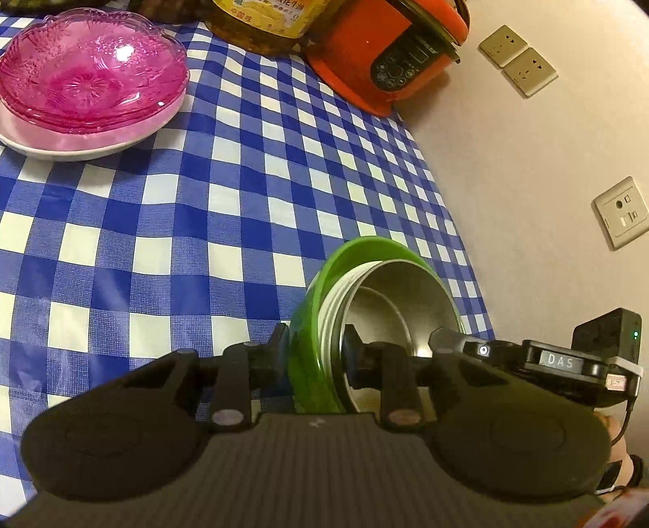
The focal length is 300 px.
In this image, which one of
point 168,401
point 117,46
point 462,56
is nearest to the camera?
point 168,401

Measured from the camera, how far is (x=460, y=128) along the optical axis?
1.658 feet

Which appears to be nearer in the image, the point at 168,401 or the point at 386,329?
the point at 168,401

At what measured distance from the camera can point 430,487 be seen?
39 mm

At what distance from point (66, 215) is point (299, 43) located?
1.701 feet

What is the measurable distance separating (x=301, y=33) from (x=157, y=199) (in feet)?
1.205

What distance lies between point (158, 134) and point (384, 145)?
0.368m

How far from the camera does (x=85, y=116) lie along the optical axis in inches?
5.64

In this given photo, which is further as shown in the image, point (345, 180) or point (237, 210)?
point (345, 180)

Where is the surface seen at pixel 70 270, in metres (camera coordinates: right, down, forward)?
(-0.157, 0.008, 0.145)

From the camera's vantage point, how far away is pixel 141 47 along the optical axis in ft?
0.687

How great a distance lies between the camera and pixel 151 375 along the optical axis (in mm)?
76

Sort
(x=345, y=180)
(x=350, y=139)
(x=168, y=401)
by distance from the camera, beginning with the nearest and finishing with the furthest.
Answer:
1. (x=168, y=401)
2. (x=345, y=180)
3. (x=350, y=139)

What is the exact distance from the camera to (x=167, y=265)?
0.622 ft

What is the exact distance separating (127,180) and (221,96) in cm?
15.8

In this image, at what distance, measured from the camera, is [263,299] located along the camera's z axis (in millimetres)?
221

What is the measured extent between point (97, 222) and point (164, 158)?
82mm

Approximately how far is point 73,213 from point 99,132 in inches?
2.30

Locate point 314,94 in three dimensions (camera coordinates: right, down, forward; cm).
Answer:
(-0.4, -25.0, 41.8)

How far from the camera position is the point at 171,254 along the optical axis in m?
0.193

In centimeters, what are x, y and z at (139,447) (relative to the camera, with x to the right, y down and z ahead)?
(-3.6, 3.8, 4.4)

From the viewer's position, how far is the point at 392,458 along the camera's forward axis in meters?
0.048

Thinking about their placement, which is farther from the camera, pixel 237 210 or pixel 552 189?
pixel 552 189
